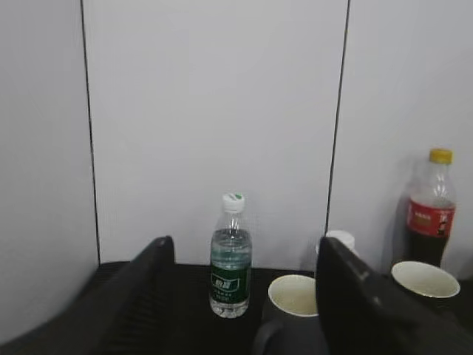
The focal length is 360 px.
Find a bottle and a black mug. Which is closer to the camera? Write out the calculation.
Bottle: at (230, 247), depth: about 49.4 cm
Black mug: at (290, 330), depth: about 40.5 cm
Comparison: 40.5 < 49.4
Answer: black mug
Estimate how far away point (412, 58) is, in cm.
55.3
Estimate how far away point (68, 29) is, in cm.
53.1
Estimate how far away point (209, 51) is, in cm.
56.5
